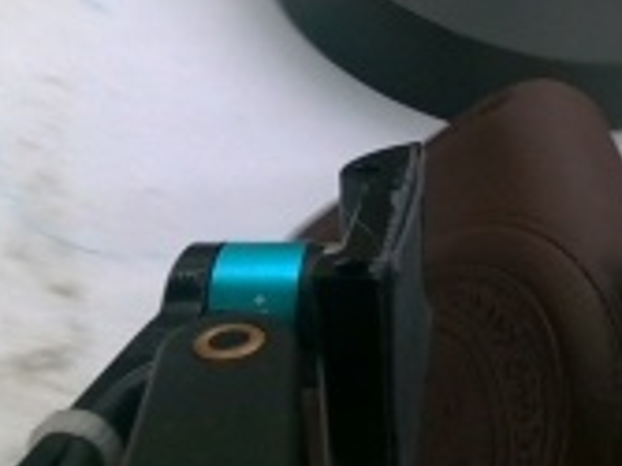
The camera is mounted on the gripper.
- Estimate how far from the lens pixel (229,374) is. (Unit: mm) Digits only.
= 72
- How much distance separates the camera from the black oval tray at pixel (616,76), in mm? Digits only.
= 222
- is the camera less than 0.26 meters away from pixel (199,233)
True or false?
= True.
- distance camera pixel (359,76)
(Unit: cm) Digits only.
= 24
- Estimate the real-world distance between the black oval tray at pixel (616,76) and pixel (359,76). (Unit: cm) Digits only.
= 8
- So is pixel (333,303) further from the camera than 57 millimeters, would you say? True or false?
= True.
